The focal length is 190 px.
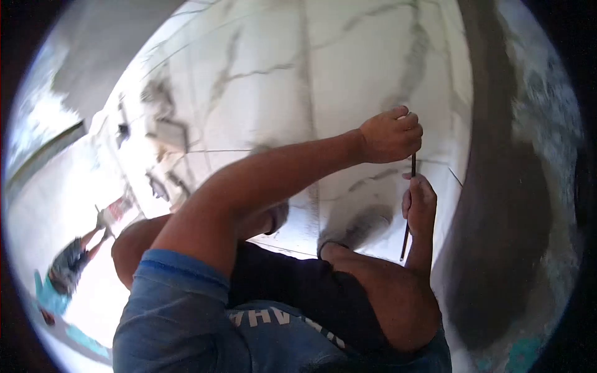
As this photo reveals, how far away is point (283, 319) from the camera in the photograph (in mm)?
213

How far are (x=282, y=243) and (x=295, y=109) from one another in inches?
19.60

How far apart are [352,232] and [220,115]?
1.656ft

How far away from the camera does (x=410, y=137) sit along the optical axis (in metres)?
0.260

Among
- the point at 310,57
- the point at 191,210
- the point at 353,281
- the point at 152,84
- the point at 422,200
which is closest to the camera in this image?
the point at 191,210

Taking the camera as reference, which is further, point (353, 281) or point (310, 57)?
point (310, 57)

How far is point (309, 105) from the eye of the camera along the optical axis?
1.381 feet

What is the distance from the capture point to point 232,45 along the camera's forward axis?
1.284ft

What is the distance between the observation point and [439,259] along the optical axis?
380 millimetres

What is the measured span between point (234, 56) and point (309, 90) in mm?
239

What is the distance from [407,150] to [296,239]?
20.30 inches

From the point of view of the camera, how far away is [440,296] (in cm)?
31.5

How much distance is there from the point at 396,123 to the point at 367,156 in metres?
0.074

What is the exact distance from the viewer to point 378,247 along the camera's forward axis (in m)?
0.579

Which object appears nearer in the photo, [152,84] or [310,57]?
[310,57]

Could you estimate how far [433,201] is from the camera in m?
0.296

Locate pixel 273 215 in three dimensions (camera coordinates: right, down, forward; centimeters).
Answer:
(-7.2, 7.4, 54.7)

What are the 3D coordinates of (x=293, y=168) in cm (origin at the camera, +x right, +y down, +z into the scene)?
(-0.6, -2.8, 24.8)

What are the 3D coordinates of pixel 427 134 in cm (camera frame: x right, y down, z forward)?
(30.0, -13.0, 35.6)

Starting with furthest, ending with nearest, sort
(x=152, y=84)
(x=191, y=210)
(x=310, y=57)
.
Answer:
(x=152, y=84), (x=310, y=57), (x=191, y=210)

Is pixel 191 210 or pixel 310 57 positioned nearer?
pixel 191 210

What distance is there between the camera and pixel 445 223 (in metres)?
0.374

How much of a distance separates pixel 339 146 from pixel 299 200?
34.7 cm
